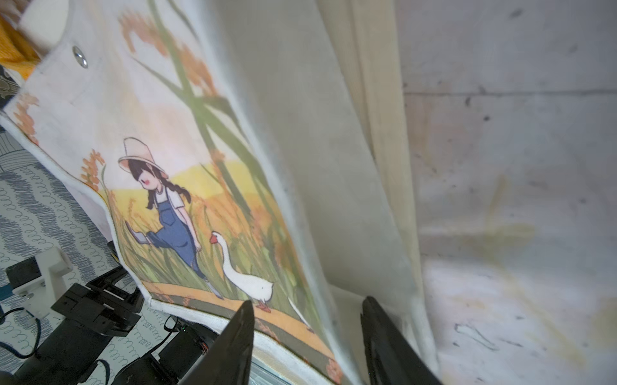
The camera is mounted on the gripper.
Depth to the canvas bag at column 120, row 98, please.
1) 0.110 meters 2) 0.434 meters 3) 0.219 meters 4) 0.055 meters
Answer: 1) 0.110 meters
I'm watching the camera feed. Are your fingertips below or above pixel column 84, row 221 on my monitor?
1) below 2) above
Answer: 1) below
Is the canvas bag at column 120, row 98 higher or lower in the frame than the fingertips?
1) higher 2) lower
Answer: 1) higher
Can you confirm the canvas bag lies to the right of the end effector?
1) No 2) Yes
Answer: 1) No
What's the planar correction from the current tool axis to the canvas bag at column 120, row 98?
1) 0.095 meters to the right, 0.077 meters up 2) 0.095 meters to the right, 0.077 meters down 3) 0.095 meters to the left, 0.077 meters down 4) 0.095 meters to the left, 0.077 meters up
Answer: 4) 0.095 meters to the left, 0.077 meters up
